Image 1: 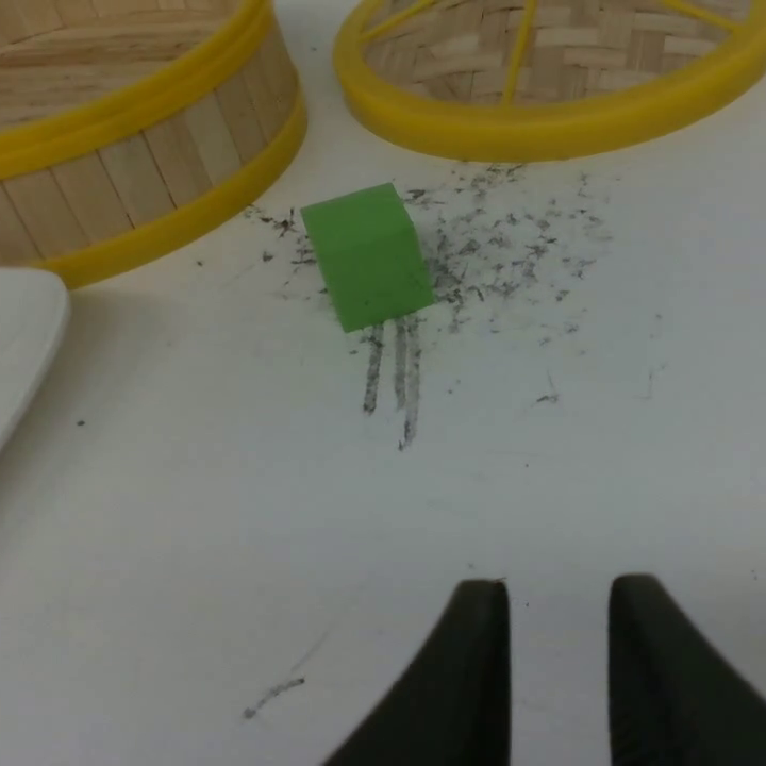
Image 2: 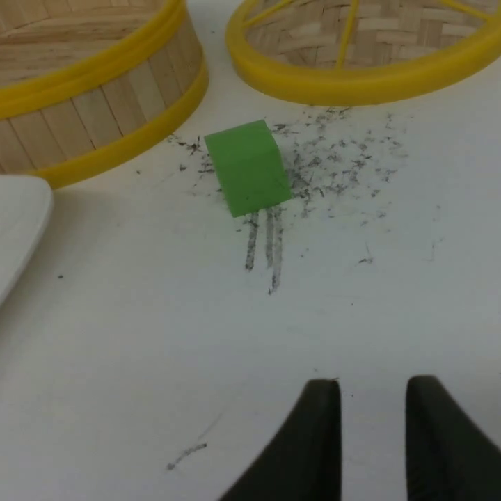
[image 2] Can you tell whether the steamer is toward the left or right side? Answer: Left.
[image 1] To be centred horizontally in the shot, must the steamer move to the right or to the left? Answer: Right.
